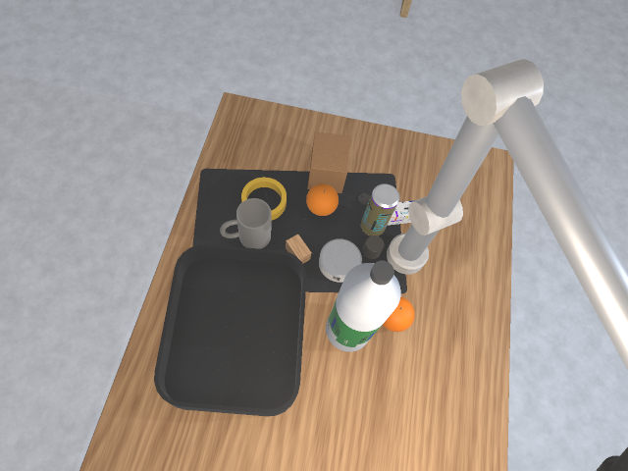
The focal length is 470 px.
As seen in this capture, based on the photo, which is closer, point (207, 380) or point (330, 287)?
point (207, 380)

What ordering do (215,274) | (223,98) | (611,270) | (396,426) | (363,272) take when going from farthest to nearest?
1. (223,98)
2. (215,274)
3. (396,426)
4. (363,272)
5. (611,270)

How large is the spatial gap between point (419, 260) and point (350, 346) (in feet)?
0.761

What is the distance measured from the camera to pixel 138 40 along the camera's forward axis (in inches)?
95.36

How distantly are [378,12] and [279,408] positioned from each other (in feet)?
8.092

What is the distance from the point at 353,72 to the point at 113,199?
1360 mm

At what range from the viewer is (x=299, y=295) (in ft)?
3.061

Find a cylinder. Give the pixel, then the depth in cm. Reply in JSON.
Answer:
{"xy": [373, 247], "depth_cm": 95.6}

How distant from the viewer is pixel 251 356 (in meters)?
0.873

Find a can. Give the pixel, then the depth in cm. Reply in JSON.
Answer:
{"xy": [339, 259], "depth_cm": 94.0}

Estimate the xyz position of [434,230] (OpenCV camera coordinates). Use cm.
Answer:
(20.2, -0.9, 79.8)

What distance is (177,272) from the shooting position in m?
0.875

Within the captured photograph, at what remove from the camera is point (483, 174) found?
1105 millimetres

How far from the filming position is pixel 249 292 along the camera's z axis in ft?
3.039

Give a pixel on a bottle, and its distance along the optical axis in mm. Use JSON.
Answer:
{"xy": [362, 305], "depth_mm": 678}

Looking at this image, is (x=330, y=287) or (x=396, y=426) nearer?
(x=396, y=426)

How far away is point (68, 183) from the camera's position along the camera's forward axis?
202.0 centimetres

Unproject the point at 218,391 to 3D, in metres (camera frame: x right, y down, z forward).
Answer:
(-0.174, 0.283, 0.841)

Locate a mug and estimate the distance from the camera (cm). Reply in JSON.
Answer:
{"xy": [251, 218], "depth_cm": 97.8}

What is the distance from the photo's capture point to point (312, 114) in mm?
1141

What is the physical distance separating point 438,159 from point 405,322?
43.1cm
